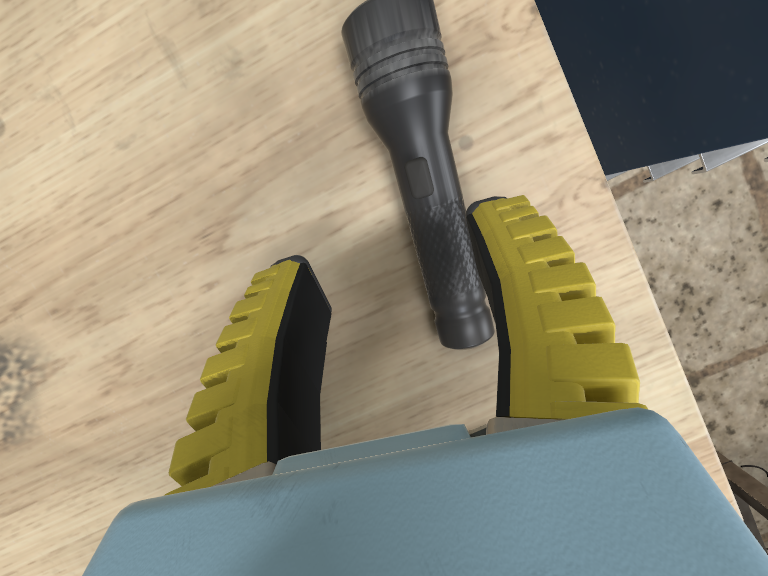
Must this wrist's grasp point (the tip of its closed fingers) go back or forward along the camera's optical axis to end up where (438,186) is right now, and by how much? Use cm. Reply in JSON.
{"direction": "forward", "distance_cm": 3.8}

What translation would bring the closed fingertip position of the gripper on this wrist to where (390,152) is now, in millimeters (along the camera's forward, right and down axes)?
(45, 0, -59)

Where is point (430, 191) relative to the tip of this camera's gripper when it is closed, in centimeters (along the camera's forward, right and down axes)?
(3.5, 1.8, -3.7)

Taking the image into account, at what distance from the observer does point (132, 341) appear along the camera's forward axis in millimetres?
233

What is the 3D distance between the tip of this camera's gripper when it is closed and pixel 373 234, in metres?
0.080

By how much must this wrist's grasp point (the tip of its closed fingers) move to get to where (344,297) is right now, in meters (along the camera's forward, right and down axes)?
(0.083, -0.026, 0.012)

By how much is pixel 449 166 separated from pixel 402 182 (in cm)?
2.3

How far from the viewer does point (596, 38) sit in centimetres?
43.6

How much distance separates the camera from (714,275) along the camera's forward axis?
3.574ft

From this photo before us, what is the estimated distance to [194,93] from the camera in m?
0.208

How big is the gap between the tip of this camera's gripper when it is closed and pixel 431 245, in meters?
0.052

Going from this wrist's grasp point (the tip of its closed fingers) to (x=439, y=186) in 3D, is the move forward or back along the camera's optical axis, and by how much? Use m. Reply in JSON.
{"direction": "forward", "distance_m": 0.038}

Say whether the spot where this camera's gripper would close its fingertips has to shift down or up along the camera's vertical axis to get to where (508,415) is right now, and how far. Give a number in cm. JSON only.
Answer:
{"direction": "down", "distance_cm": 2.8}

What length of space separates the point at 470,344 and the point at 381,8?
15.4 centimetres

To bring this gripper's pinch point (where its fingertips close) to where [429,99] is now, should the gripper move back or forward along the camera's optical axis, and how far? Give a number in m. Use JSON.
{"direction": "forward", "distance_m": 0.026}

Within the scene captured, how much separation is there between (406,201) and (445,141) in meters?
0.033

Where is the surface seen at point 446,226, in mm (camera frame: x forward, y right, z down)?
(182, 30, -29)

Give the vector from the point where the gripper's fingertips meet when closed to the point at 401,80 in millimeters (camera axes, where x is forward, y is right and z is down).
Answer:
(22, 4, -81)

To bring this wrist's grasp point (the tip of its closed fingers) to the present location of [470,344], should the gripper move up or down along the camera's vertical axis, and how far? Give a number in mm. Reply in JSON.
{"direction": "down", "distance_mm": 36}

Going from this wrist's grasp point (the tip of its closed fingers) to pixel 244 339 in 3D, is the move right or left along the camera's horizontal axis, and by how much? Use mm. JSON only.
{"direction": "left", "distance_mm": 42}
